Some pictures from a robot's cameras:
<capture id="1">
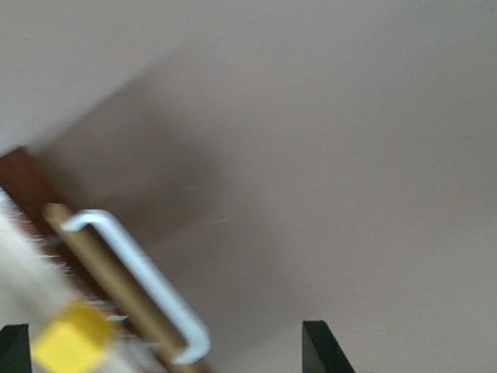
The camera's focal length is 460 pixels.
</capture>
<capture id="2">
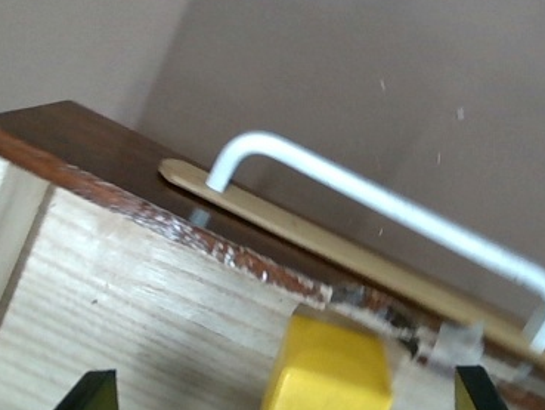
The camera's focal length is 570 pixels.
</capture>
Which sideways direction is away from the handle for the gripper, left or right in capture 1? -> right
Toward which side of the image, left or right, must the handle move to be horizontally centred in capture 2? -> left
